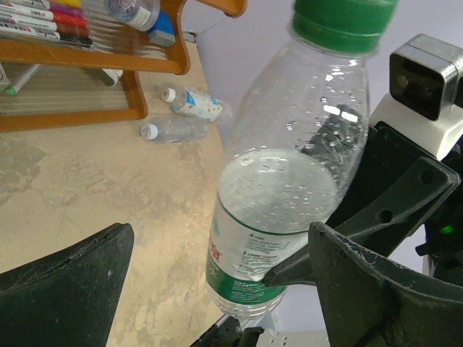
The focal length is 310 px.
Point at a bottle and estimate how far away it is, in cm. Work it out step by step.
Position in the image: (168, 129)
Edge pixels: (174, 117), (174, 142)
Apparent size = 142 − 117 = 25 px
Physical size ≈ 5.3 cm
Depth = focal length × physical size / apparent size = 310 × 5.3 / 25 = 65.7 cm
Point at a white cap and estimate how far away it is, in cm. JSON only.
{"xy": [148, 129], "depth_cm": 63.1}
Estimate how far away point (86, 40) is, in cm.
39.0
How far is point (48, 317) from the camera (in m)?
0.081
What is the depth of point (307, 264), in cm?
18.6
